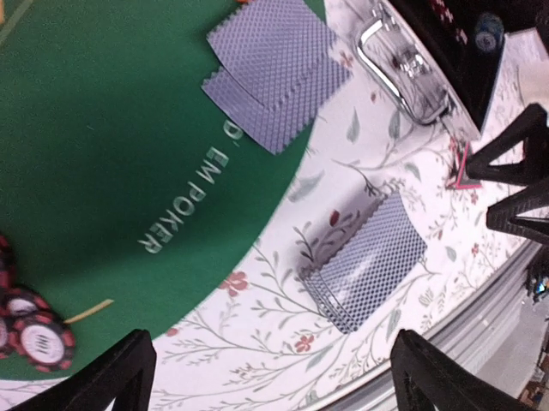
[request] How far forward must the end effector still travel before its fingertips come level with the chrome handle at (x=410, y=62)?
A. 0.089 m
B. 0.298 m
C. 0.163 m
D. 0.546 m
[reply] C.
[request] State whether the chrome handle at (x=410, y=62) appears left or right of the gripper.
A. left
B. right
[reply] B.
